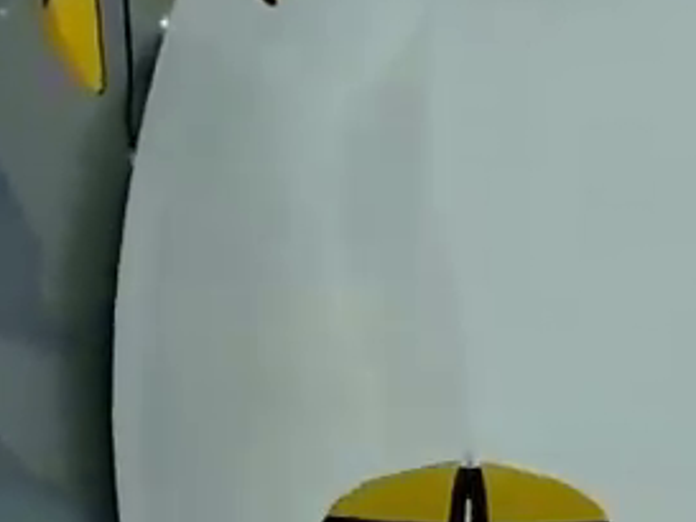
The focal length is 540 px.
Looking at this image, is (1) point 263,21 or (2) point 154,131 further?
(1) point 263,21

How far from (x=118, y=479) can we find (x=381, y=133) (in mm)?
314

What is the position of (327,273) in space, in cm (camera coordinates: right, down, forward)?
(-1.4, 0.9, 36.4)

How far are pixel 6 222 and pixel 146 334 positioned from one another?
0.368 ft

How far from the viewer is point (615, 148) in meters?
0.47

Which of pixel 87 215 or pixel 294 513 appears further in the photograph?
pixel 87 215

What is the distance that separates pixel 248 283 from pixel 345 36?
237mm

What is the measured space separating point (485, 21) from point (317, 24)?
179mm

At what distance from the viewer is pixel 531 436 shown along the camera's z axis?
350 millimetres

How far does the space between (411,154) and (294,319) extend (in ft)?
0.53

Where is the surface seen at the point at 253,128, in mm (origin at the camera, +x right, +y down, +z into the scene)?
(-73, -97, 391)

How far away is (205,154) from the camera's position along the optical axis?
374 mm

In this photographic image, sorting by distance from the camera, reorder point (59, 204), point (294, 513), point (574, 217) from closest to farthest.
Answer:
point (294, 513) → point (59, 204) → point (574, 217)

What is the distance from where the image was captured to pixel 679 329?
0.41 meters

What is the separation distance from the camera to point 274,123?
396 mm

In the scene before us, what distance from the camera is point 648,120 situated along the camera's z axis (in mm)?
500

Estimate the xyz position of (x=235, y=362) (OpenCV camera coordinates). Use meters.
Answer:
(-0.071, 0.064, 0.329)

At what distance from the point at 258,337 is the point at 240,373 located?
2.6cm

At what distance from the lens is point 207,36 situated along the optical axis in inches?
16.18

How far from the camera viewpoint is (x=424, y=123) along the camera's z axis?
42.8 centimetres

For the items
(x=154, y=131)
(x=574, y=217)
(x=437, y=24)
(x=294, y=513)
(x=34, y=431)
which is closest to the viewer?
(x=34, y=431)

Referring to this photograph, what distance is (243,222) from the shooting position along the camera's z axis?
363 millimetres

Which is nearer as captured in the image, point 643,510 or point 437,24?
point 643,510
